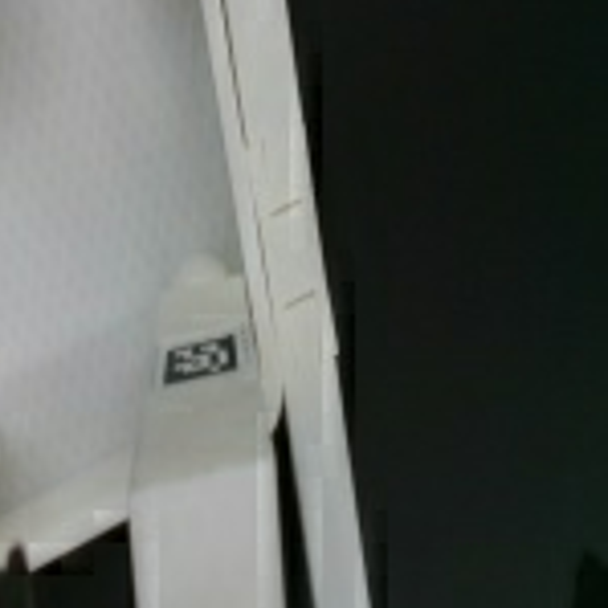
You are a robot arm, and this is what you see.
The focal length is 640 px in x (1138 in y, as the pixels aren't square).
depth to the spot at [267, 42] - 0.222 metres
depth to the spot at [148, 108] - 0.244 metres
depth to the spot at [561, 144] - 0.274 metres
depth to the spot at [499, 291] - 0.279 metres
